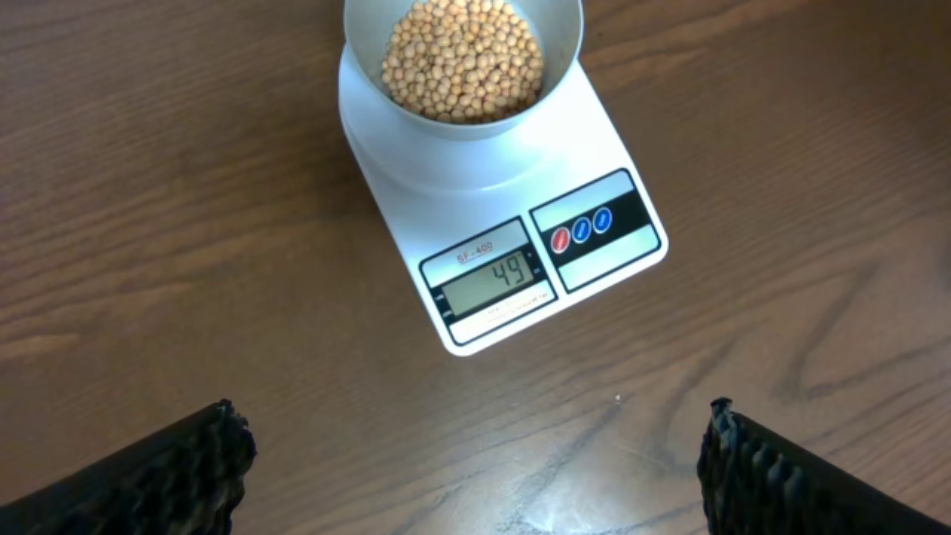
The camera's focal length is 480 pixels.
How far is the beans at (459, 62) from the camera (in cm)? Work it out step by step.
True size ≈ 9.2 cm
Edges: (382, 62), (544, 62)
Apparent size = 544 − 382 = 162 px
Distance from the camera = focal length × true size / apparent size = 480 × 9.2 / 162 = 27.3 cm
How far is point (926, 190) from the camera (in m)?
0.33
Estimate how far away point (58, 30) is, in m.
0.32
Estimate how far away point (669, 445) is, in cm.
29.3
